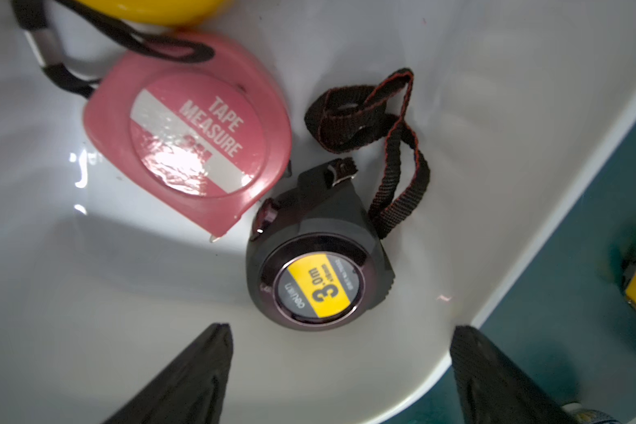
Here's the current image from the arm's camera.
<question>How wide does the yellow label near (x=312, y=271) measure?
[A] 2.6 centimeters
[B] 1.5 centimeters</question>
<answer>[B]</answer>
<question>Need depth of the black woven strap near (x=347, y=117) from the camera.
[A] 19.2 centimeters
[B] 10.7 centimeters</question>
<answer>[B]</answer>
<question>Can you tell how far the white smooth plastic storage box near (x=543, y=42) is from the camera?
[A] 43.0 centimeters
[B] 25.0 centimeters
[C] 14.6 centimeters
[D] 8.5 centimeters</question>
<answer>[D]</answer>
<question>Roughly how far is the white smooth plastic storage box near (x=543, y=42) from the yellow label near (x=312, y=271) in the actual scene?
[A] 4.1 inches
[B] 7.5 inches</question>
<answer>[A]</answer>
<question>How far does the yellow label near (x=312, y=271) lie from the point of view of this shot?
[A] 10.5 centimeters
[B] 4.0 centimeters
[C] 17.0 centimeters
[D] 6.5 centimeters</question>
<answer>[A]</answer>
